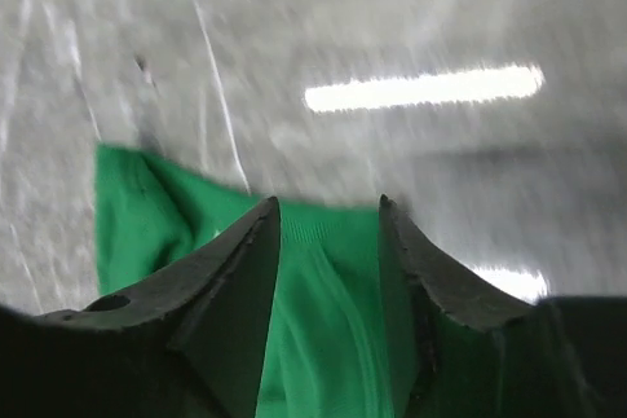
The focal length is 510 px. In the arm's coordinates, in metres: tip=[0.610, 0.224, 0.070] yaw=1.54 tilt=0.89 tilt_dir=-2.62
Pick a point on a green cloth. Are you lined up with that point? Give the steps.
Green cloth: at (325, 408)
Going straight down, the gripper lands at: (395, 183)
Error right in the picture ≈ -0.019 m
Error up in the picture ≈ -0.088 m
Picture right, in the arm's axes = (cos(yaw), sin(yaw)) = (cos(1.54), sin(1.54)) = (0.031, 1.000)
Picture up, in the arm's axes = (-sin(yaw), cos(yaw)) = (-1.000, 0.031)
Move = error right × picture right + error up × picture up = -0.019 × (0.031, 1.000) + (-0.088) × (-1.000, 0.031) = (0.087, -0.022) m
New position = tip + move = (0.610, 0.224) + (0.087, -0.022) = (0.697, 0.202) m
Distance to move = √(0.087² + (-0.022)²) = 0.090 m
Lined up (within 0.02 m)? 0.090 ≥ 0.02, so no
